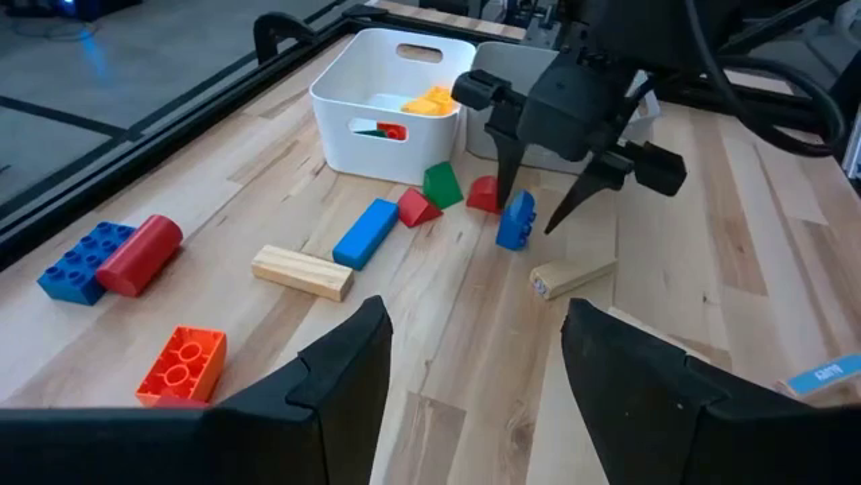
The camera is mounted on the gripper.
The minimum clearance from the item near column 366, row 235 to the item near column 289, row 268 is 13 mm.
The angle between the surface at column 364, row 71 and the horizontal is 87 deg.
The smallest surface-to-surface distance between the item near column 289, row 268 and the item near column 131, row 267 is 63 mm.
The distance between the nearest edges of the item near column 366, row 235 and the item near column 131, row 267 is 121 mm.
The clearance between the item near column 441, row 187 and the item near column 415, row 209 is 13 mm.
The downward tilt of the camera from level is 44 deg.
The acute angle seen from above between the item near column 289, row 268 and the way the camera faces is 77 deg.
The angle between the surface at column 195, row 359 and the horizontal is 8 deg.
